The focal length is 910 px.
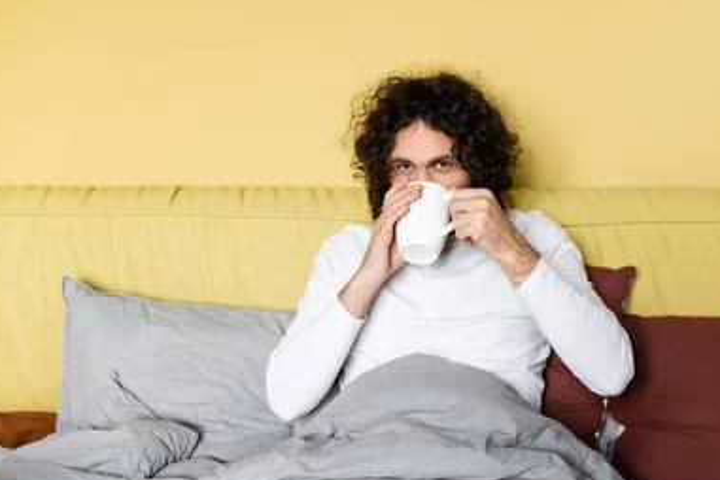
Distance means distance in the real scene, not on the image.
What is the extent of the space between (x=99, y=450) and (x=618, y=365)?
0.89 metres

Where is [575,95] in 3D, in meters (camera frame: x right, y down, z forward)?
(0.45, -0.30, 1.89)

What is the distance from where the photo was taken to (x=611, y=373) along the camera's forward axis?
4.84 feet

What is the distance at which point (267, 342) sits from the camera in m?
1.74

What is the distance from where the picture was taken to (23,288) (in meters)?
1.98

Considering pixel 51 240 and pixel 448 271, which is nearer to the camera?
pixel 448 271

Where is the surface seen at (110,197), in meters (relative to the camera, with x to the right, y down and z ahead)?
(-0.54, -0.09, 2.00)

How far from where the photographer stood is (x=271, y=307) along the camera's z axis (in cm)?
189

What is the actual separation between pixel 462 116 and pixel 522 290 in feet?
1.18

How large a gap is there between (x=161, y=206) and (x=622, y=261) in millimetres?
960

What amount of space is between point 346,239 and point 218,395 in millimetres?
381

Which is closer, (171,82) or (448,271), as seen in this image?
(448,271)

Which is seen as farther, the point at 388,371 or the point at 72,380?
the point at 72,380

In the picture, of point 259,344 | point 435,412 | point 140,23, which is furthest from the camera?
point 140,23

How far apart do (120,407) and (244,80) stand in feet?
2.51

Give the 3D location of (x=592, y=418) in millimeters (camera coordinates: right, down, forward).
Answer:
(406, 312, 1563)

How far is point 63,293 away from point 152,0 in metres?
0.68

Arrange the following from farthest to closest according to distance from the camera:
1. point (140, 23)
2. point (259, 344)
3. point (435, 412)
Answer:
point (140, 23)
point (259, 344)
point (435, 412)

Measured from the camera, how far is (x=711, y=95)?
184 cm

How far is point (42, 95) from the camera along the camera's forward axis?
2.15m

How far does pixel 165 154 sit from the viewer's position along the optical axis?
2.11 meters

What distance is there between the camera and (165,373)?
1.74m

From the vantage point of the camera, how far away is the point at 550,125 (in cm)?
191
